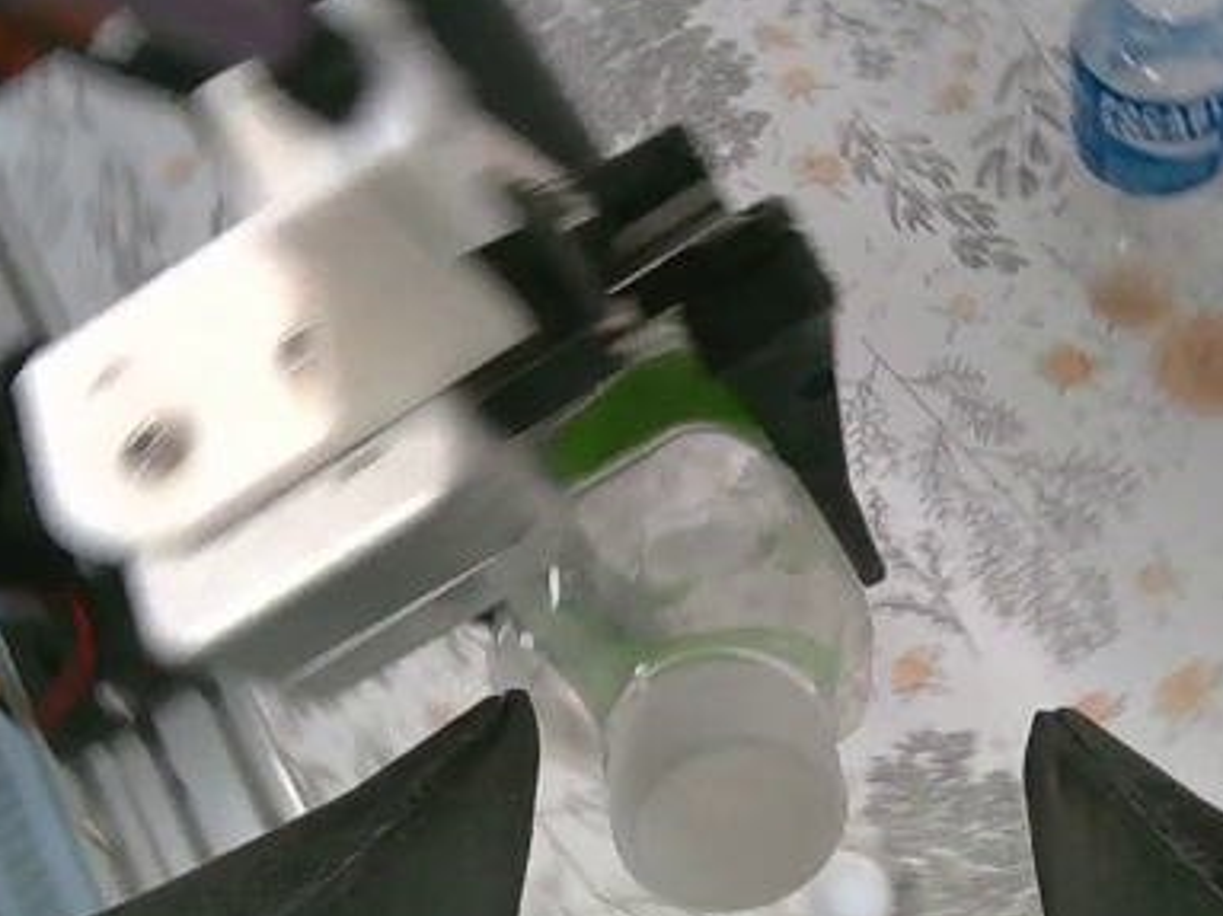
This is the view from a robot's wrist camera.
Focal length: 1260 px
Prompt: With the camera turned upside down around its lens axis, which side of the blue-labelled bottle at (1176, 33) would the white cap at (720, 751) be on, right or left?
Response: right

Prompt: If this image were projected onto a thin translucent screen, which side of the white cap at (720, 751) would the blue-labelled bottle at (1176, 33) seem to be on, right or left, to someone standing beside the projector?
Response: right

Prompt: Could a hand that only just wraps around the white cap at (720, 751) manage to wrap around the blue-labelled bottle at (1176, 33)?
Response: no

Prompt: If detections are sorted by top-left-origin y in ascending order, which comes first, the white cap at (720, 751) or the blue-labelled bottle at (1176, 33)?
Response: the blue-labelled bottle

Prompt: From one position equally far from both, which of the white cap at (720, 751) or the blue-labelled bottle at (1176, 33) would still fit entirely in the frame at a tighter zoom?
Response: the white cap

